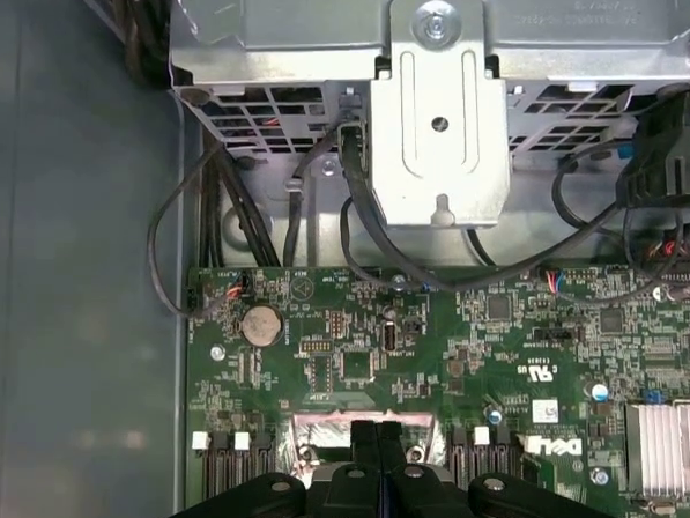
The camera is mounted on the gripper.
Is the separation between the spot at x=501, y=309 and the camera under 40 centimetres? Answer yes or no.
Yes.
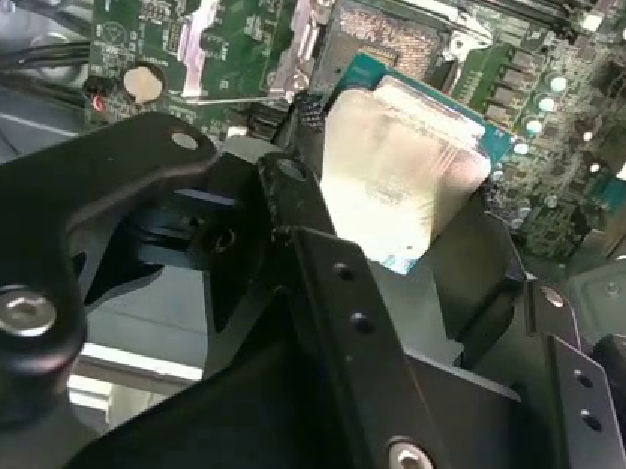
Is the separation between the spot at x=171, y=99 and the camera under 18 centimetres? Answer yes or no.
No.
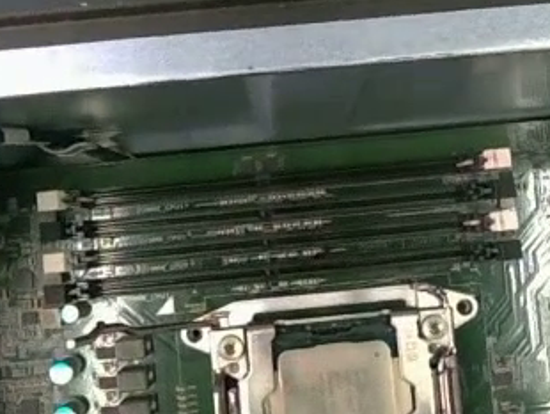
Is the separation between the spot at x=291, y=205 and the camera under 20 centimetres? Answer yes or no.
No.
